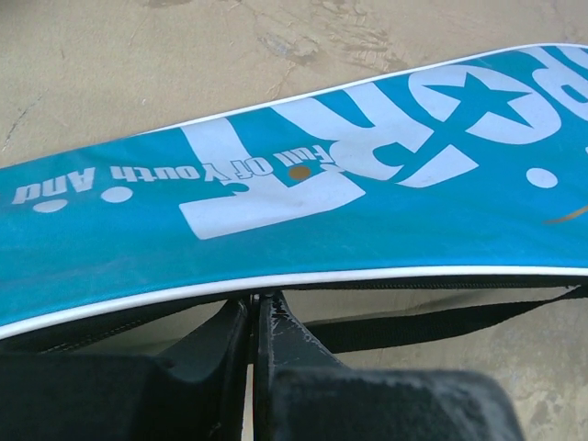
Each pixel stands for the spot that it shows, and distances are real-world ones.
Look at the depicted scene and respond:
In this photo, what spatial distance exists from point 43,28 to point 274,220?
0.597ft

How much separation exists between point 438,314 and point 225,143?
185mm

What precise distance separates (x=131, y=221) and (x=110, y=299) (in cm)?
5.0

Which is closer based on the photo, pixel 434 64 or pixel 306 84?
pixel 306 84

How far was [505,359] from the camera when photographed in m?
0.30

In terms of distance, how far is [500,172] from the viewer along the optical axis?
22.3cm

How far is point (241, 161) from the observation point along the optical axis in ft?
0.69

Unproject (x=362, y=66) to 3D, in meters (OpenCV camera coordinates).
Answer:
(0.052, -0.118, 0.305)

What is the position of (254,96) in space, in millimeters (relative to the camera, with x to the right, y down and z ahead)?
(-26, -82, 262)

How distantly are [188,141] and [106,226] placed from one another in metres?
0.09

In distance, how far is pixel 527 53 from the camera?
0.35m

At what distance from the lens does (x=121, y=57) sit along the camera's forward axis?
9.12 inches

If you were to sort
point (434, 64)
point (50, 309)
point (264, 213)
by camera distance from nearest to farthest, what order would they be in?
point (50, 309) → point (264, 213) → point (434, 64)

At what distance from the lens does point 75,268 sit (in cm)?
12.5

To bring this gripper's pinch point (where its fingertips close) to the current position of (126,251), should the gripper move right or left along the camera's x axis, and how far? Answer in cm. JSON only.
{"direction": "left", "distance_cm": 4.6}

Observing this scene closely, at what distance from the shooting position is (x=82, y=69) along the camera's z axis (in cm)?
22.1

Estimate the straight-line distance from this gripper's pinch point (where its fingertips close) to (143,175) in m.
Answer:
0.09

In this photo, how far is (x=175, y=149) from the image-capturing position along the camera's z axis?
0.21 metres

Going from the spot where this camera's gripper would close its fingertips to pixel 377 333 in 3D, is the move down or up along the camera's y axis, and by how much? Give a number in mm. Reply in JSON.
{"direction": "down", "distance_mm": 47}

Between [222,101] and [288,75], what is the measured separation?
55 millimetres

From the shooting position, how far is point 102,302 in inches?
4.13

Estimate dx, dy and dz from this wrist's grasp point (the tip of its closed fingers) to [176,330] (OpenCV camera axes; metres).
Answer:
(-0.050, 0.032, 0.060)

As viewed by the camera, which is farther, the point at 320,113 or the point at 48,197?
the point at 320,113

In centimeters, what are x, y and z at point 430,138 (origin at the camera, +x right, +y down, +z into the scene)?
(8.3, -5.0, 24.3)

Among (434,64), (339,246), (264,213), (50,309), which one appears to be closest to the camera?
(50,309)

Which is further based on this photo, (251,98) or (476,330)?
(476,330)

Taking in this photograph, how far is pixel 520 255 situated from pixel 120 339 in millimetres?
187
